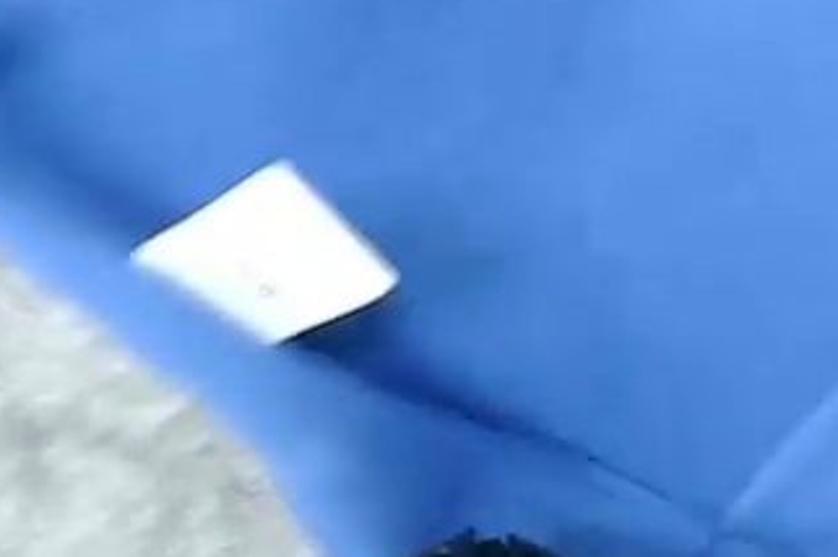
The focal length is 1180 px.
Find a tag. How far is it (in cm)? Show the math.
Location: (266, 256)
Edge pixels: (222, 196), (307, 333)
Size in pixels = sqrt((307 - 222)^2 + (333 - 196)^2) = 161 px
Physical size: about 1.8 cm
Depth = focal length * physical size / size in pixels = 1180 * 1.8 / 161 = 13.2 cm
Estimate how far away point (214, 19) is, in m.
0.124
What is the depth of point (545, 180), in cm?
12.9
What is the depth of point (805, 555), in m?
0.148
